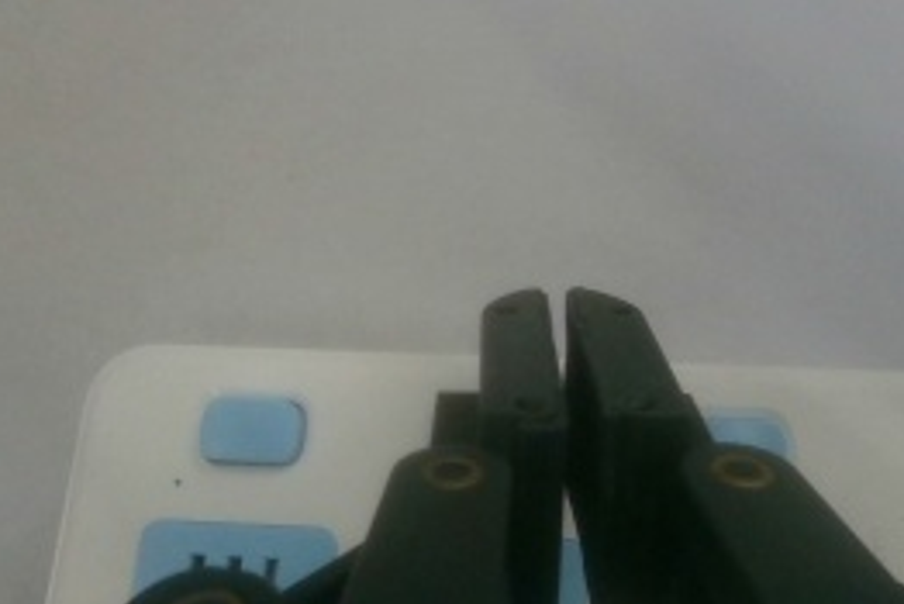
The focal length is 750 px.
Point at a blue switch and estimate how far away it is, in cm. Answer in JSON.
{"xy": [250, 429], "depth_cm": 13.2}
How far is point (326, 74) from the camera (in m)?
0.19
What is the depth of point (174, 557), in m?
0.13
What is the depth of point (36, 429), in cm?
16.3
